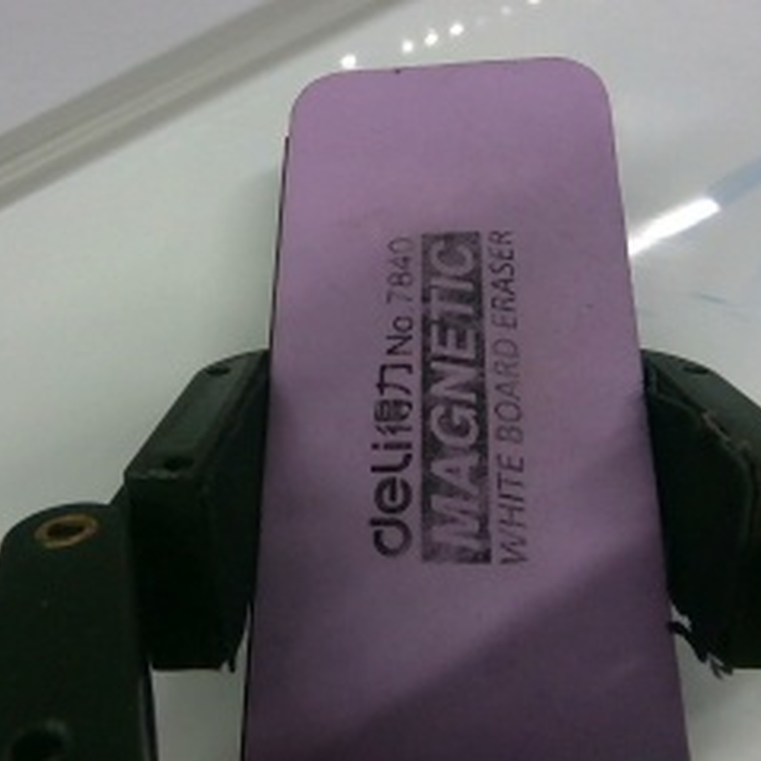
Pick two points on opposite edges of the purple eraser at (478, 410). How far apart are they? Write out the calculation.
True size ≈ 4.5 cm
Endpoints: (271, 410), (642, 410)
Size in the image = 642 - 271 = 371 px
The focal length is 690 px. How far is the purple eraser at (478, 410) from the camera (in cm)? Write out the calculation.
Depth = focal length * true size / size in the image = 690 * 4.5 / 371 = 8.4 cm
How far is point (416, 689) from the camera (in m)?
0.075
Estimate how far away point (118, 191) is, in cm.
14.4
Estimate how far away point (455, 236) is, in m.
0.091
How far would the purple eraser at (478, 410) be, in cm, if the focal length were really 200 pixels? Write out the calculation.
Depth = focal length * true size / size in the image = 200 * 4.5 / 371 = 2.4 cm
